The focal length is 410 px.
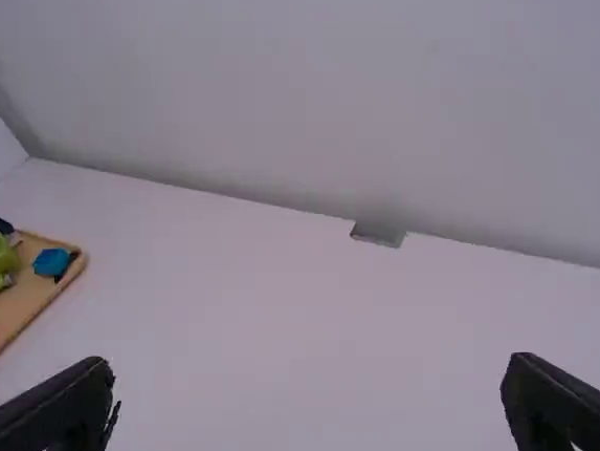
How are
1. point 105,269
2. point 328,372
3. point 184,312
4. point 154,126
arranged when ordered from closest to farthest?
point 328,372, point 184,312, point 105,269, point 154,126

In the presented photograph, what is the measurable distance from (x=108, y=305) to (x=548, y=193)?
0.52m

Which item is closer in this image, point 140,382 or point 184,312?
point 140,382

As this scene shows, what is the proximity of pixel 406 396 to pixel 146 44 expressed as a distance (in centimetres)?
51.5

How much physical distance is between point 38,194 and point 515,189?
759 mm

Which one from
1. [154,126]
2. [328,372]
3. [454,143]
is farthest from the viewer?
[154,126]

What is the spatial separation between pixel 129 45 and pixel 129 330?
1.211 feet

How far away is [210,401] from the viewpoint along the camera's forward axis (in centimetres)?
38.9

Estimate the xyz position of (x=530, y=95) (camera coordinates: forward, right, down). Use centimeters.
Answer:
(36.7, 20.9, -11.7)

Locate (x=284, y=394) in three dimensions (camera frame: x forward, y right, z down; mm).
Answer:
(380, -15, 157)

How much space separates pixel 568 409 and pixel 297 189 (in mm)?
523

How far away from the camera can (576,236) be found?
17.10 inches

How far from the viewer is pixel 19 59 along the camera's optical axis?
2.223 feet

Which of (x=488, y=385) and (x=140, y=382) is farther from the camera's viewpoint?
(x=140, y=382)

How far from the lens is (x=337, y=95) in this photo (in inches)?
17.98

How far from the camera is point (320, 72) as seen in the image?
44.8cm

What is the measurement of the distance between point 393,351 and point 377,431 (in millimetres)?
76

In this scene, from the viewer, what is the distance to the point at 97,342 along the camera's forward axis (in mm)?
465

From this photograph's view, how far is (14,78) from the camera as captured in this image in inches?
28.38

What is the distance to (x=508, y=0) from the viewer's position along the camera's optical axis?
328 mm

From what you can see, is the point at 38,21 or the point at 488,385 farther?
the point at 38,21

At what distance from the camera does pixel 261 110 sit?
1.706ft

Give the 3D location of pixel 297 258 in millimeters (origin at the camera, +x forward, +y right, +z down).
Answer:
(506, -2, 41)
